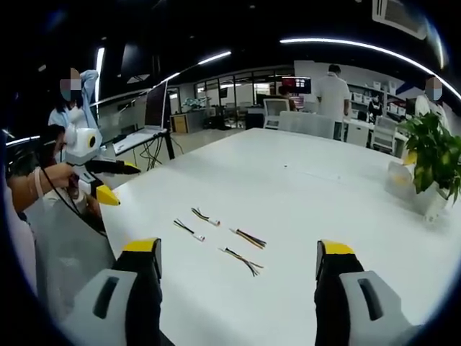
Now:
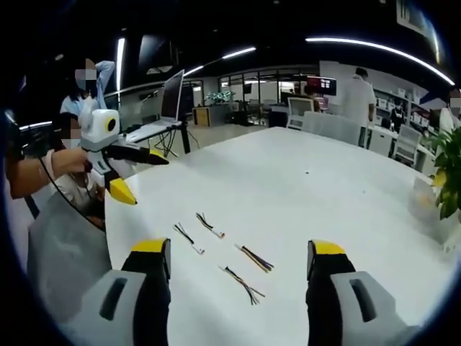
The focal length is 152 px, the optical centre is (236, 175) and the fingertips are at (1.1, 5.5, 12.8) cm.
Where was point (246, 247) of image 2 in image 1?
[240, 230]
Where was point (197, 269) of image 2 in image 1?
[201, 254]
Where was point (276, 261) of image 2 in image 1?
[269, 238]
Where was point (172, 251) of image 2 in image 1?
[175, 242]
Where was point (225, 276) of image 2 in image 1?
[226, 255]
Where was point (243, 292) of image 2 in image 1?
[243, 266]
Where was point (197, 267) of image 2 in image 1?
[199, 251]
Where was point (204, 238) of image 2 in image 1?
[203, 227]
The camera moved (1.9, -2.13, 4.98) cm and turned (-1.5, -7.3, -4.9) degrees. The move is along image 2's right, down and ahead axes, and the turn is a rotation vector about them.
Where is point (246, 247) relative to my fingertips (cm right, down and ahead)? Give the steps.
Match in image 1: (240, 230)
Lens distortion: too large to triangulate
Depth ≈ 25.1 cm
Right of the camera ≈ 1.9 cm
Down from the camera ≈ 13.0 cm
Offset = (right, down, depth) − fingertips = (1.9, 13.0, 25.1) − (1.1, 5.5, 12.8) = (0.8, 7.5, 12.3) cm
If I closed now, would that point be between the fingertips? no
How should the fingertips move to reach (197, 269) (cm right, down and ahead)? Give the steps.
Match in image 1: (201, 254)
Lens distortion: too large to triangulate
Depth ≈ 21.2 cm
Right of the camera ≈ -6.4 cm
Down from the camera ≈ 15.7 cm
Offset = (right, down, depth) − fingertips = (-6.4, 15.7, 21.2) − (1.1, 5.5, 12.8) = (-7.5, 10.2, 8.4) cm
If I closed now, would that point be between the fingertips? no
